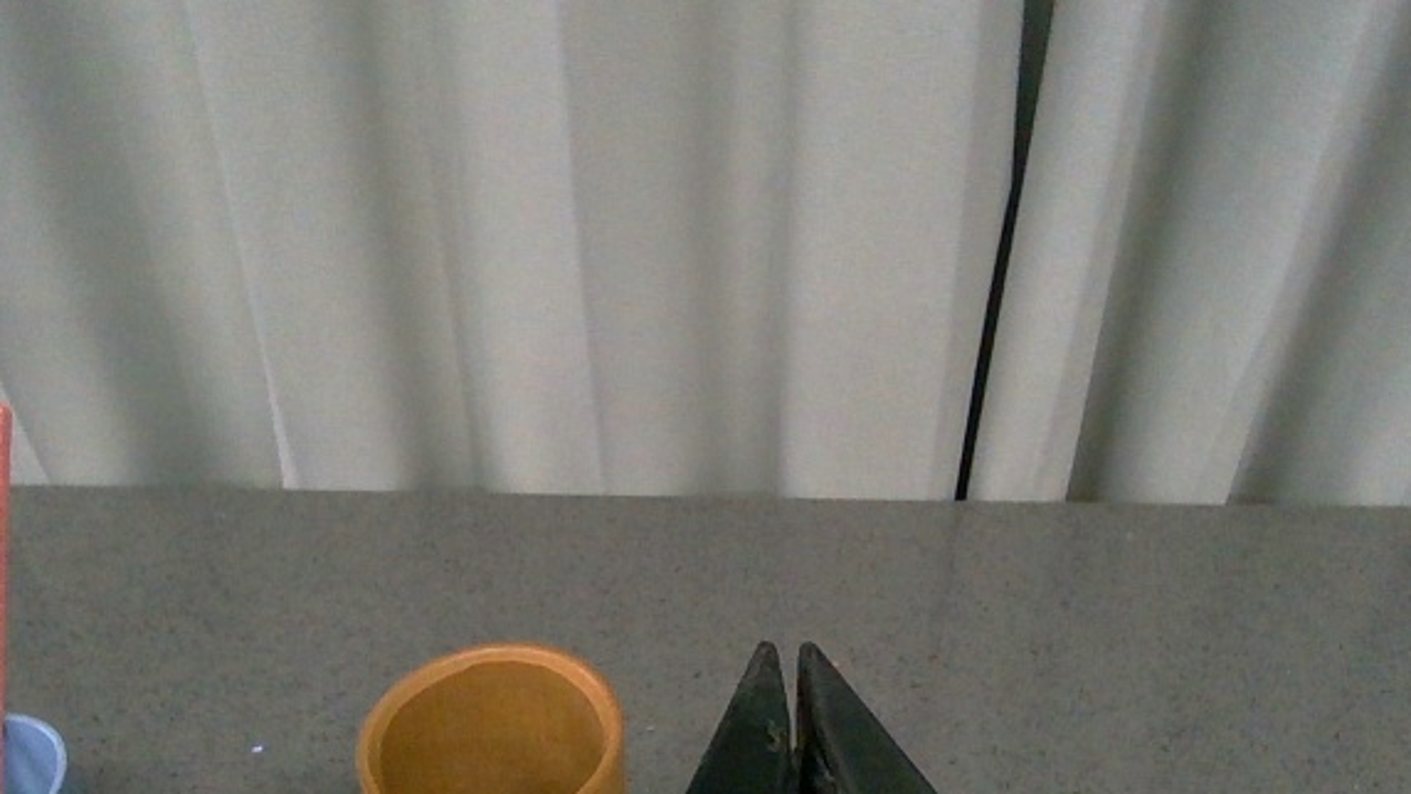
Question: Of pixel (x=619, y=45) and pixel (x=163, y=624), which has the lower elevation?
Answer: pixel (x=163, y=624)

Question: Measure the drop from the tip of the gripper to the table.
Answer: 0.276 m

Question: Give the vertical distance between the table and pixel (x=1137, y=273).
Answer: 0.146 m

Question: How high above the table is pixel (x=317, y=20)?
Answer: 0.291 m

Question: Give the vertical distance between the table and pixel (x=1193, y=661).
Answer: 0.000 m

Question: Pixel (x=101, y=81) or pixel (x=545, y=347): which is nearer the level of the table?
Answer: pixel (x=545, y=347)

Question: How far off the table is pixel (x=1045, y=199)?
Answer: 0.197 m

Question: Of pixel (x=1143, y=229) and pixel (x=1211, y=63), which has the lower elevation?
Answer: pixel (x=1143, y=229)

